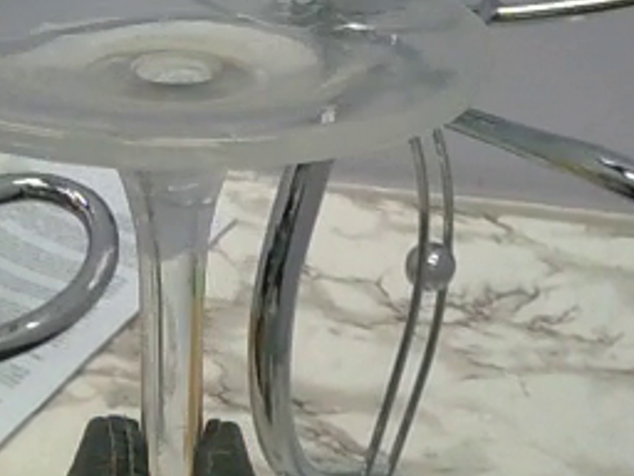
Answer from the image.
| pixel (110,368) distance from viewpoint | 56.8 centimeters. |
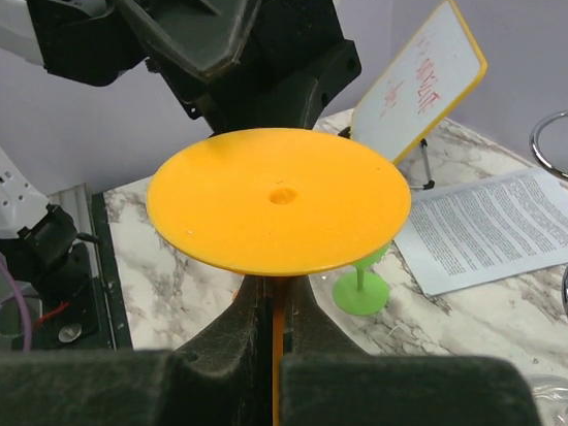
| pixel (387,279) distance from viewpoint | 55.6 centimeters. |
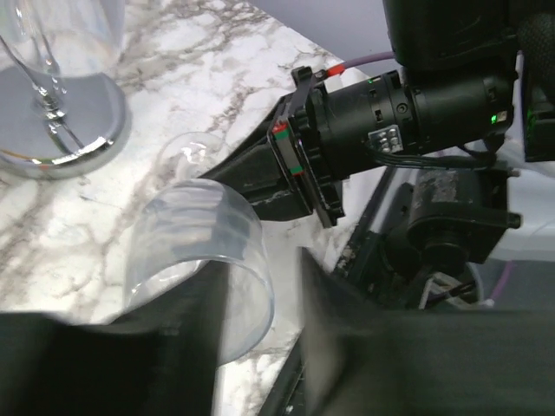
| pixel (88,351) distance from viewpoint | 4.5 centimeters. |
